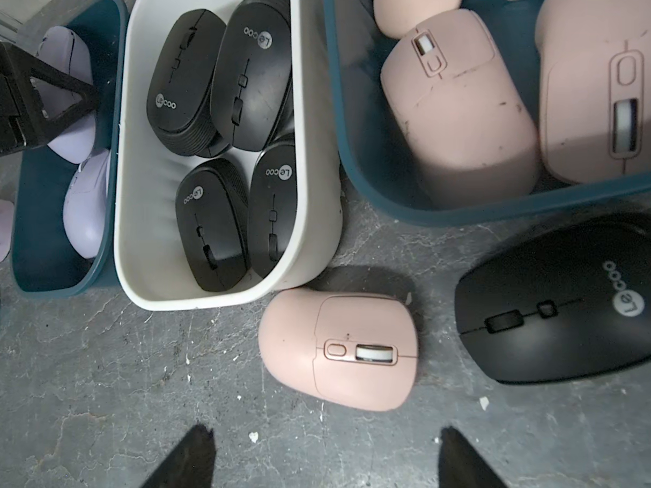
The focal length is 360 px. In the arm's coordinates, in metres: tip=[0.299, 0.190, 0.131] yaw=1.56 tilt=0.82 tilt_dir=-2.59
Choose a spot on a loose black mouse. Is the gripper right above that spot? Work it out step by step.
Loose black mouse: pixel (580, 304)
Where the gripper would land: (441, 379)
Error right in the image ≈ 0.066 m
Error up in the image ≈ 0.036 m
Image right, in the arm's axes = (cos(yaw), sin(yaw)) = (cos(1.56), sin(1.56)) = (0.011, 1.000)
Image up, in the arm's axes = (-sin(yaw), cos(yaw)) = (-1.000, 0.011)
Move = error right × image right + error up × image up = 0.066 × (0.011, 1.000) + 0.036 × (-1.000, 0.011) = (-0.035, 0.066) m
Target = tip + move = (0.299, 0.190) + (-0.035, 0.066) = (0.264, 0.256) m
Distance to move = √((-0.035)² + 0.066²) = 0.075 m
Lined up (within 0.02 m)? 0.075 ≥ 0.02, so no
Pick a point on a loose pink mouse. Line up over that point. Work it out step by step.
Loose pink mouse: pixel (340, 348)
Where the gripper would land: (441, 379)
Error right in the image ≈ -0.044 m
Error up in the image ≈ 0.015 m
Image right, in the arm's axes = (cos(yaw), sin(yaw)) = (cos(1.56), sin(1.56)) = (0.011, 1.000)
Image up, in the arm's axes = (-sin(yaw), cos(yaw)) = (-1.000, 0.011)
Move = error right × image right + error up × image up = -0.044 × (0.011, 1.000) + 0.015 × (-1.000, 0.011) = (-0.015, -0.044) m
Target = tip + move = (0.299, 0.190) + (-0.015, -0.044) = (0.284, 0.146) m
Distance to move = √((-0.015)² + (-0.044)²) = 0.046 m
Lined up already (within 0.02 m)? 0.046 ≥ 0.02, so no
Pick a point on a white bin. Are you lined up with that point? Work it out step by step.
White bin: pixel (133, 194)
Where the gripper would land: (441, 379)
Error right in the image ≈ -0.200 m
Error up in the image ≈ 0.112 m
Image right, in the arm's axes = (cos(yaw), sin(yaw)) = (cos(1.56), sin(1.56)) = (0.011, 1.000)
Image up, in the arm's axes = (-sin(yaw), cos(yaw)) = (-1.000, 0.011)
Move = error right × image right + error up × image up = -0.200 × (0.011, 1.000) + 0.112 × (-1.000, 0.011) = (-0.114, -0.199) m
Target = tip + move = (0.299, 0.190) + (-0.114, -0.199) = (0.185, -0.009) m
Distance to move = √((-0.114)² + (-0.199)²) = 0.229 m
Lined up (within 0.02 m)? 0.229 ≥ 0.02, so no
